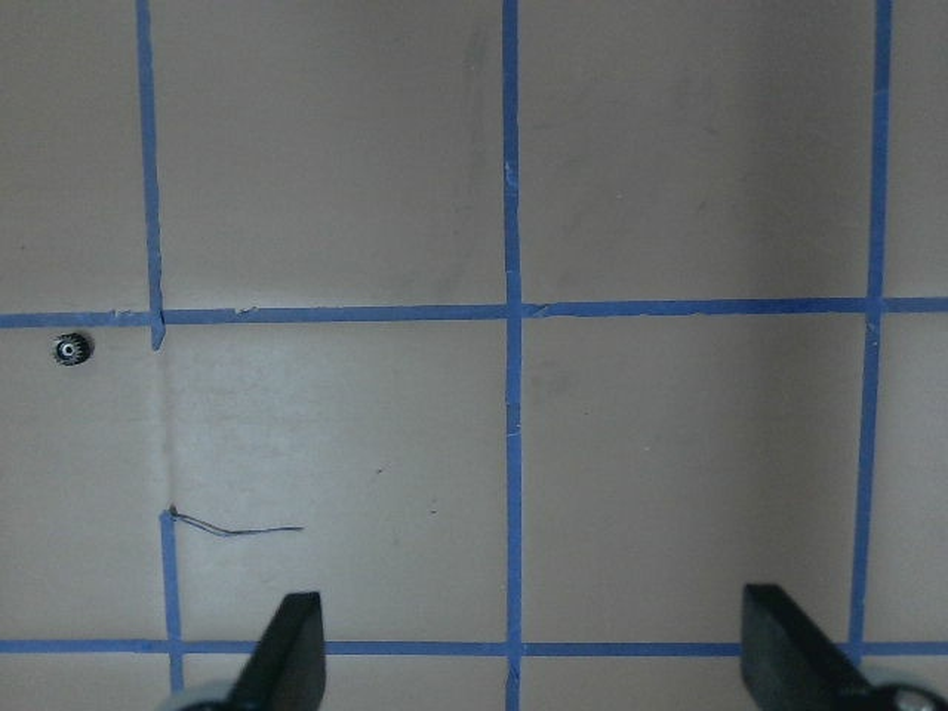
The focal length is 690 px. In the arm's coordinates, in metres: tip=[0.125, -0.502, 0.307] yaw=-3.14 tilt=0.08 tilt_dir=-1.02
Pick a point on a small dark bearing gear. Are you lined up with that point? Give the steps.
Small dark bearing gear: at (74, 347)
Going straight down, the gripper lands at: (515, 419)
Error right in the picture: about -0.303 m
Error up in the picture: about 0.055 m
Picture right, in the arm's axes = (cos(yaw), sin(yaw)) = (cos(-3.14), sin(-3.14)) = (-1.000, -0.002)
Picture up, in the arm's axes = (-sin(yaw), cos(yaw)) = (0.002, -1.000)
Move = error right * picture right + error up * picture up = -0.303 * (-1.000, -0.002) + 0.055 * (0.002, -1.000) = (0.303, -0.054) m
Goal = tip + move = (0.125, -0.502) + (0.303, -0.054) = (0.428, -0.556) m
Distance to move = sqrt(0.303^2 + (-0.054)^2) = 0.308 m
Lined up (within 0.02 m)? 0.308 >= 0.02, so no
